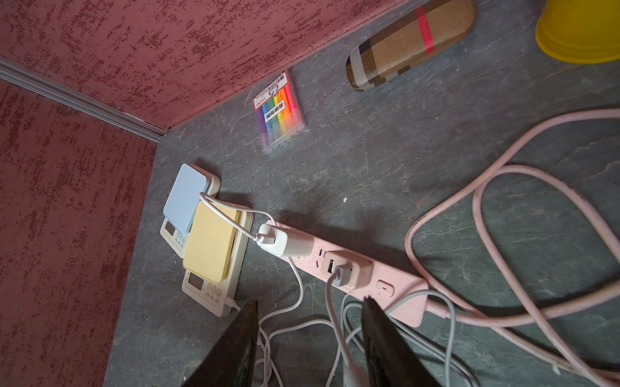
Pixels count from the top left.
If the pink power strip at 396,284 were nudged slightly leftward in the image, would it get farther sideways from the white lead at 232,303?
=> no
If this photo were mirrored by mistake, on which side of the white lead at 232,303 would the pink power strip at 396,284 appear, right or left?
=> left
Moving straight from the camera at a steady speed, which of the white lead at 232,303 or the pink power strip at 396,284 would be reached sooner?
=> the pink power strip
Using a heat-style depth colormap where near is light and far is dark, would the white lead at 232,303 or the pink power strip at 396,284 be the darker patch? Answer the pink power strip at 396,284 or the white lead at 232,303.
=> the white lead
